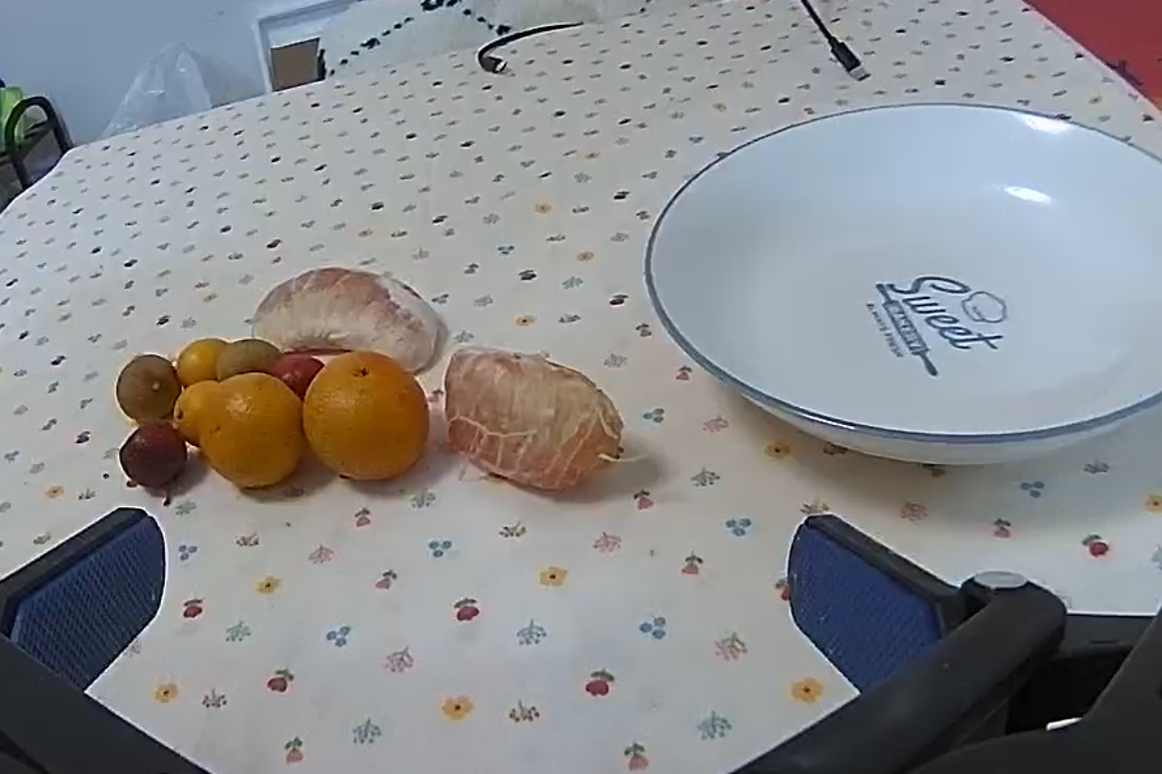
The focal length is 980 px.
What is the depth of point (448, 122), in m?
0.572
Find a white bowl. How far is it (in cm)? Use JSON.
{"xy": [927, 281], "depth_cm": 32.5}
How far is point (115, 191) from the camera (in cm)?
61.2
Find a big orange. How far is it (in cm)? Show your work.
Pixel: (367, 412)
Edge pixels: (366, 352), (366, 480)
Apparent size = 480 − 352 = 128 px
Physical size ≈ 4.1 cm
Depth = focal length × physical size / apparent size = 980 × 4.1 / 128 = 31.4 cm
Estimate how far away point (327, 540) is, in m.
0.296
